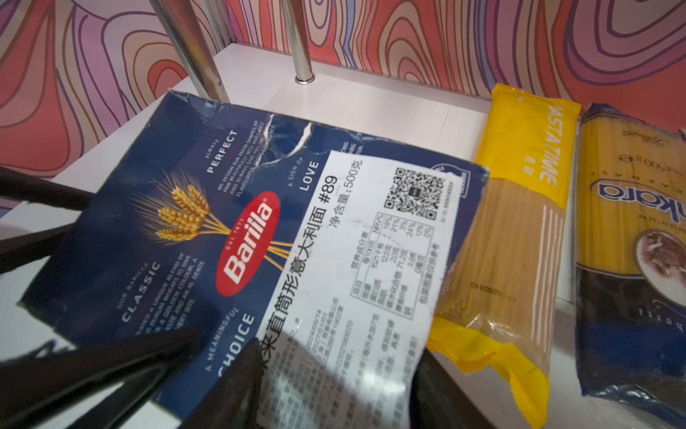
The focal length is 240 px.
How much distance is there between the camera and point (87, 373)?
70 millimetres

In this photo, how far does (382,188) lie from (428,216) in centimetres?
2.5

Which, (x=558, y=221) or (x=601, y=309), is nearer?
(x=601, y=309)

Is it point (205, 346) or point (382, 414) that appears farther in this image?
point (205, 346)

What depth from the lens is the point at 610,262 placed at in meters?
0.176

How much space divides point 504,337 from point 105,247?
0.772 feet

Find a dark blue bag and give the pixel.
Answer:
(631, 241)

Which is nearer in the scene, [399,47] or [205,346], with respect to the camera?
[205,346]

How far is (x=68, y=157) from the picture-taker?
435 mm

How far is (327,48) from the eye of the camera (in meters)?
0.528

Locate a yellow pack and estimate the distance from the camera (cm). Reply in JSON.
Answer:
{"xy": [519, 222], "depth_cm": 18.9}

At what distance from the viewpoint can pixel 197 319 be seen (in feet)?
0.370

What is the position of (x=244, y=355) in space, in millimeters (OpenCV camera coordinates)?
(-30, 45, 83)

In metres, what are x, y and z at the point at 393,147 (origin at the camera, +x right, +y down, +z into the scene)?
(0.033, -0.034, 0.129)

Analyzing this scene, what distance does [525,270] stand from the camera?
6.51 inches

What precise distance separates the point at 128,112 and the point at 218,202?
1.765ft

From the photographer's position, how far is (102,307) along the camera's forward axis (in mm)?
119

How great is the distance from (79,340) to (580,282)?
1.028 ft

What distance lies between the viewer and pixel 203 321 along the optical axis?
4.42 inches
